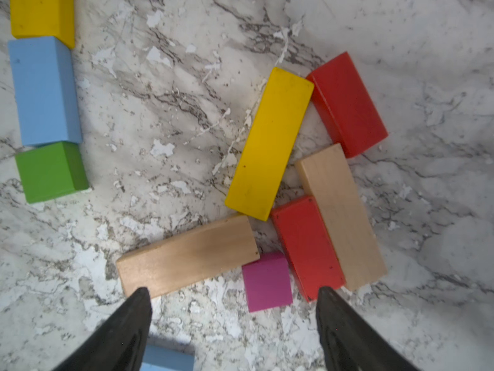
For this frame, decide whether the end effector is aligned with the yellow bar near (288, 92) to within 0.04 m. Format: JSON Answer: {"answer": false}
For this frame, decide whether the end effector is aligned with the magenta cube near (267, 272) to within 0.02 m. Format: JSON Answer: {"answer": false}
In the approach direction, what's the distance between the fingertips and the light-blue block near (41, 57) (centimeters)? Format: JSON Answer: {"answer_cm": 8.5}
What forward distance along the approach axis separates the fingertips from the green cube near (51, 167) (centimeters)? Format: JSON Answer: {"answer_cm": 5.7}
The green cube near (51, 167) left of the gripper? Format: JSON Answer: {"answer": true}
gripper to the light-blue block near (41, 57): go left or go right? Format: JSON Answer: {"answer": "left"}
